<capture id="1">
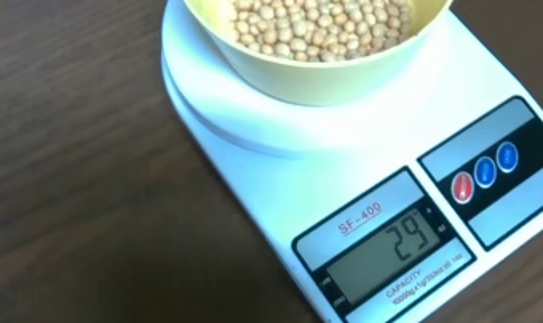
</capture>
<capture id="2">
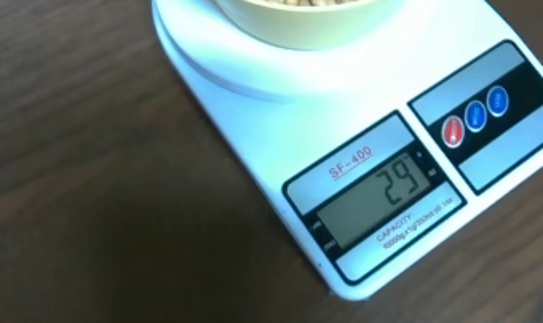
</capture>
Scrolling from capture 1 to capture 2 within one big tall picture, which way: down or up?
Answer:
down
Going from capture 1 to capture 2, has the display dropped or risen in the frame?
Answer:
risen
